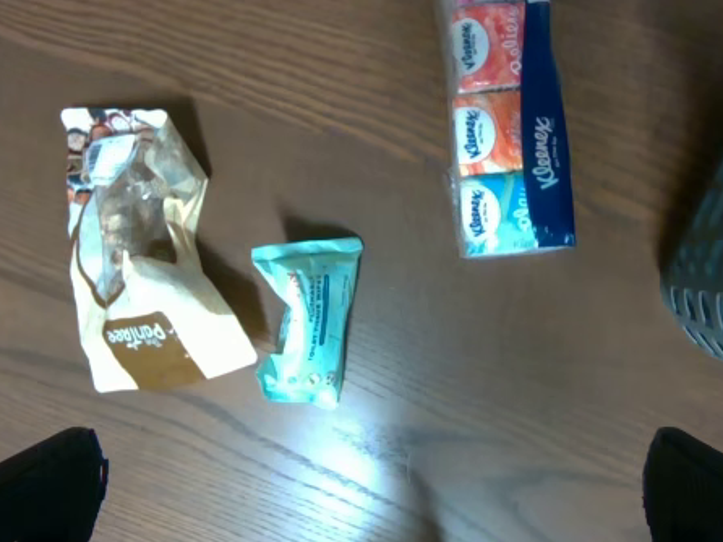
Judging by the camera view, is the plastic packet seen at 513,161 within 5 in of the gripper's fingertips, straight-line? no
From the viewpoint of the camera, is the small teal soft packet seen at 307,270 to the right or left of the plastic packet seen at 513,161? left
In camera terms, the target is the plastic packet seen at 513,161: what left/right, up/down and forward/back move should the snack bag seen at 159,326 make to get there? 9.6 in right, 4.4 in up and 1.6 in back
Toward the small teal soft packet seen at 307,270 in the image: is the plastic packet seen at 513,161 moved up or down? down
